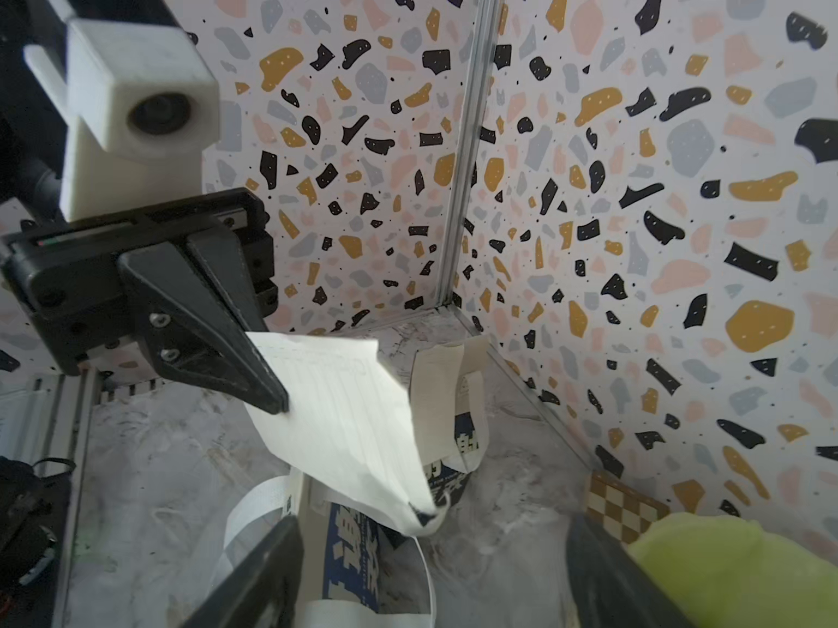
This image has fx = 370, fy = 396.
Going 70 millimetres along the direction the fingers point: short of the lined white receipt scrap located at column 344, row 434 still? no
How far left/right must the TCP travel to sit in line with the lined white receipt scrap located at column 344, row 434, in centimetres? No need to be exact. left 3 centimetres
